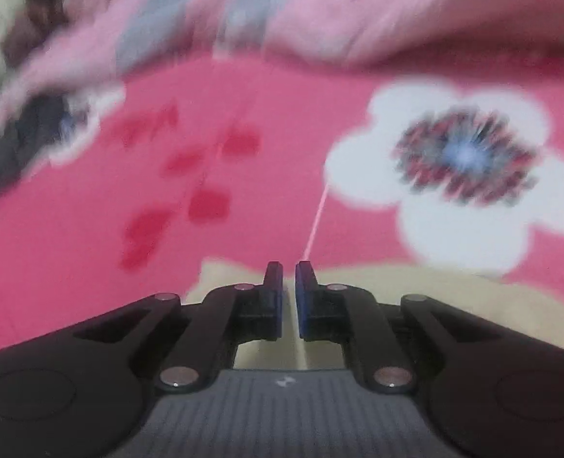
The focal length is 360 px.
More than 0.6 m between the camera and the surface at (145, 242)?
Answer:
No
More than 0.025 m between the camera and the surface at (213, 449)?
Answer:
Yes
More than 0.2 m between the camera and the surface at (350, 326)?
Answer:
No
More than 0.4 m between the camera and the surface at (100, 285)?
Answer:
No
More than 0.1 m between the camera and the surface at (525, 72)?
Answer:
Yes
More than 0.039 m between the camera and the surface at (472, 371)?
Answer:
Yes
